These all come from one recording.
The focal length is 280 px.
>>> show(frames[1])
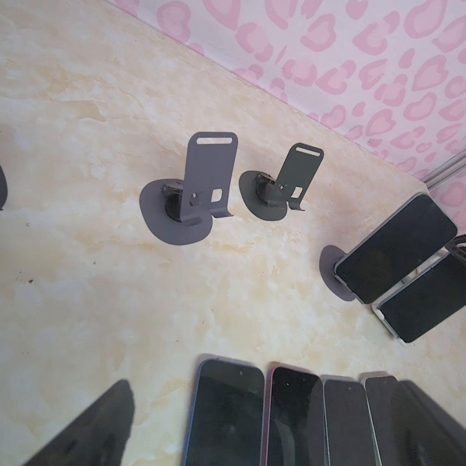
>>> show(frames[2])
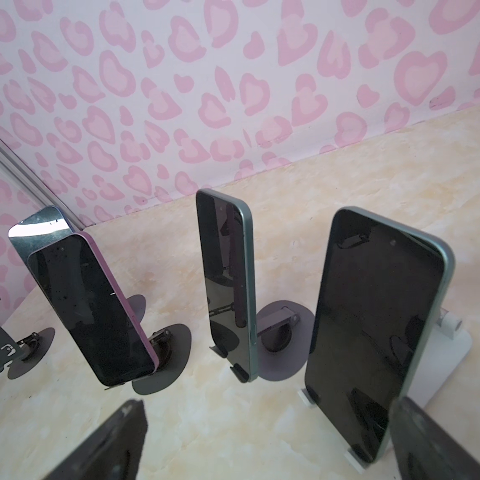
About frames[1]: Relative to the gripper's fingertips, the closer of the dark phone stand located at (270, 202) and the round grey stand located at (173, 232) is the round grey stand.
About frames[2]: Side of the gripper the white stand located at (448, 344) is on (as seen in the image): right
